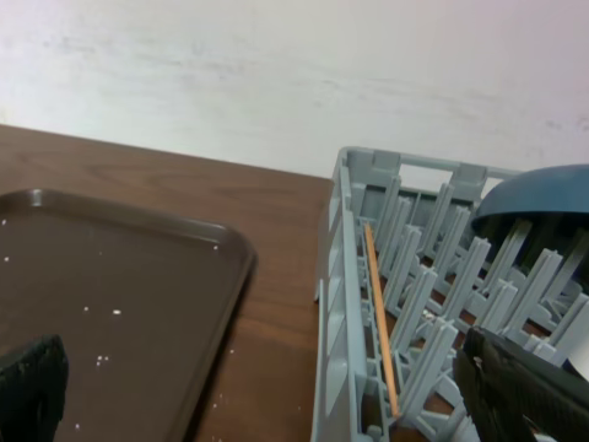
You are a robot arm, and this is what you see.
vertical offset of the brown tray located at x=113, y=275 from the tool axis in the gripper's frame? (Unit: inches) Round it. Down: 5 in
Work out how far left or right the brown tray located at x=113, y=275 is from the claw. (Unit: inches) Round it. Left: 5 in
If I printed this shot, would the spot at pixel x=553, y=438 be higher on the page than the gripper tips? No
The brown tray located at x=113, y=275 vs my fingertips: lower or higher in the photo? Higher
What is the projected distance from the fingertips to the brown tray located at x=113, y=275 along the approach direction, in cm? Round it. 24 cm
